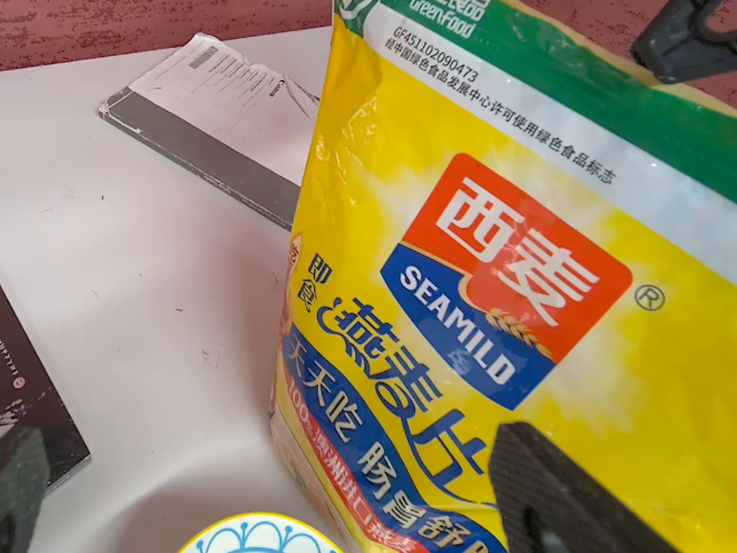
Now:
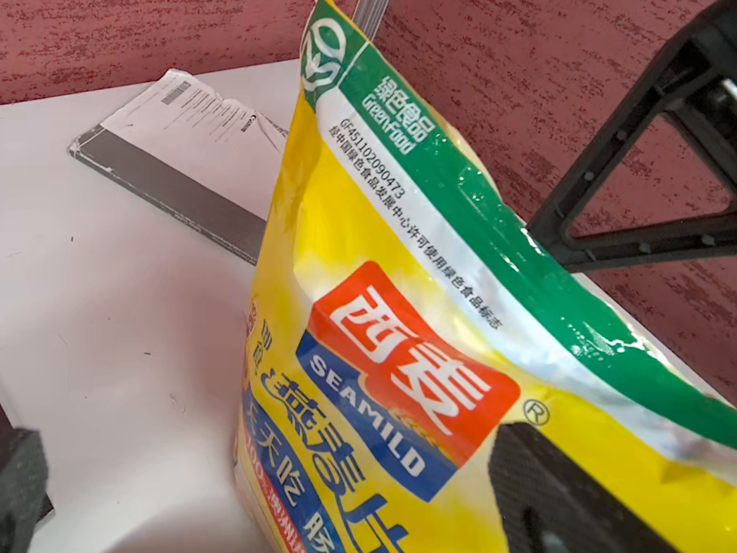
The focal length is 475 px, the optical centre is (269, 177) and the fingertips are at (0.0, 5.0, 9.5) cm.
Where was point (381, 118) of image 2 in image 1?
[433, 13]
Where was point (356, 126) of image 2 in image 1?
[410, 31]
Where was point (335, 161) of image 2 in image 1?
[399, 70]
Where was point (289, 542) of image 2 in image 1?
[337, 481]
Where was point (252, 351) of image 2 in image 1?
[297, 291]
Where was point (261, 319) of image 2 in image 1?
[308, 255]
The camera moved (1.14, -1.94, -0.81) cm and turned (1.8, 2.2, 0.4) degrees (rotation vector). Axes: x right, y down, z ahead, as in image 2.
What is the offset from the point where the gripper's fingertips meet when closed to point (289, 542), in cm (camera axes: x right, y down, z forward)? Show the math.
In image 1: (337, 481)
Lens distortion: small, but non-square pixels can throw off triangulation
Depth ≈ 22.8 cm
Right of the camera ≈ 1.0 cm
Down from the camera ≈ 16.4 cm
From the fingertips = (right, down, depth) - fingertips = (1.0, 16.4, 22.8) - (0.0, 5.0, 9.5) = (1.0, 11.4, 13.3) cm
Between the fingers? no
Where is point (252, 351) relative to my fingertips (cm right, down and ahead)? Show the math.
In image 1: (297, 291)
Lens distortion: small, but non-square pixels can throw off triangulation
Depth ≈ 21.8 cm
Right of the camera ≈ -0.7 cm
Down from the camera ≈ 7.5 cm
From the fingertips = (right, down, depth) - fingertips = (-0.7, 7.5, 21.8) - (0.0, 5.0, 9.5) = (-0.7, 2.5, 12.3) cm
Between the fingers? no
